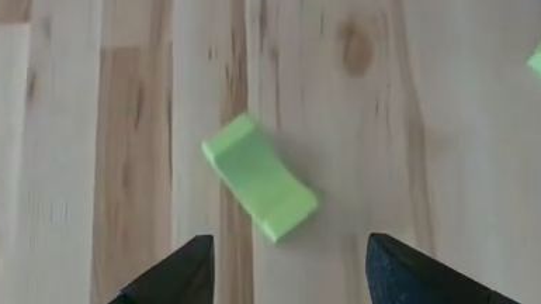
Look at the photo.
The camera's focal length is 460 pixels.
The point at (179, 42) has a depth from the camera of 0.270 meters.
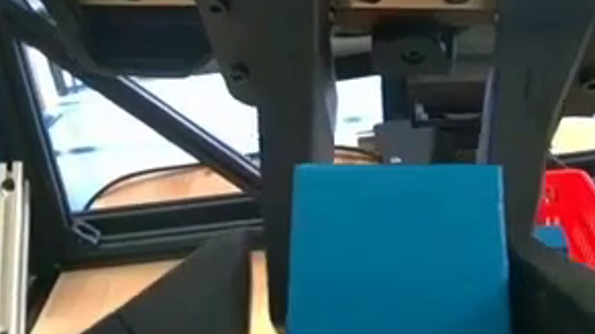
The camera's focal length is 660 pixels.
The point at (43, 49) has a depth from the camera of 0.492 meters.
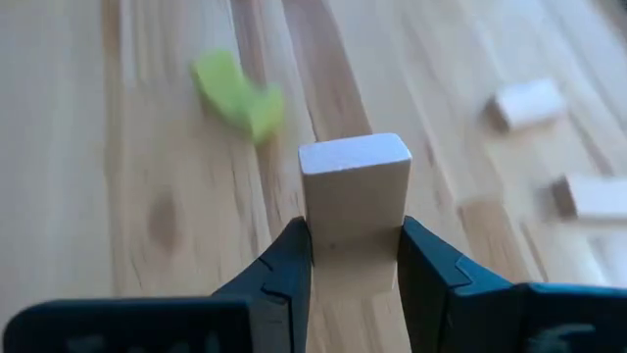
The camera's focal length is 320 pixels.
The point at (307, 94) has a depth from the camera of 0.250 meters.
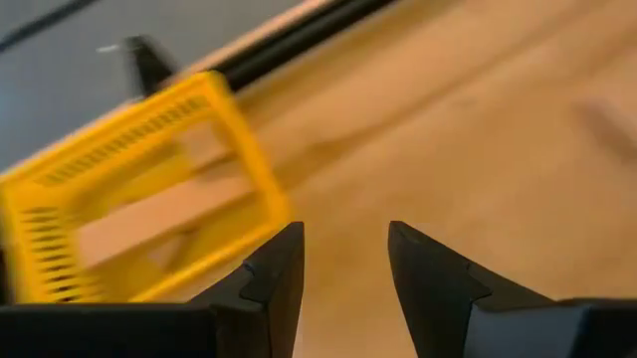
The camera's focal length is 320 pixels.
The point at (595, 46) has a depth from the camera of 0.249 meters.
